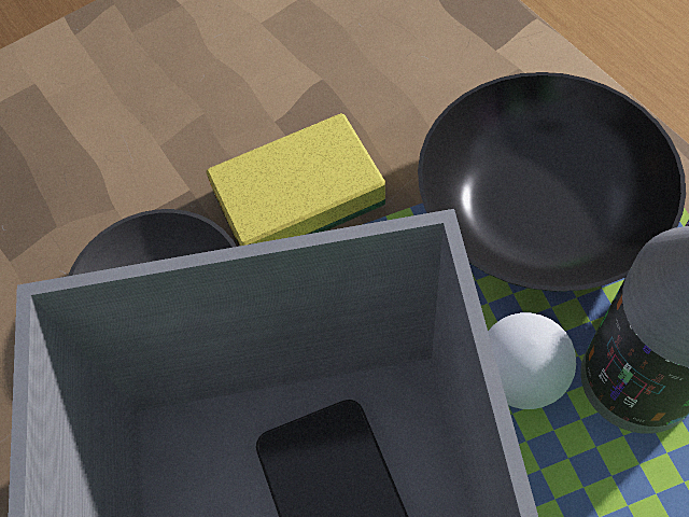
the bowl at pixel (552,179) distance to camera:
22in.
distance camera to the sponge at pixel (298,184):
22in.
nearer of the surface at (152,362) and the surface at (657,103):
The surface at (152,362).
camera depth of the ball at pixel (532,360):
18in.
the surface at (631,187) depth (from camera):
21in.
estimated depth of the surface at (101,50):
26in.
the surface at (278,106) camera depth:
24in.
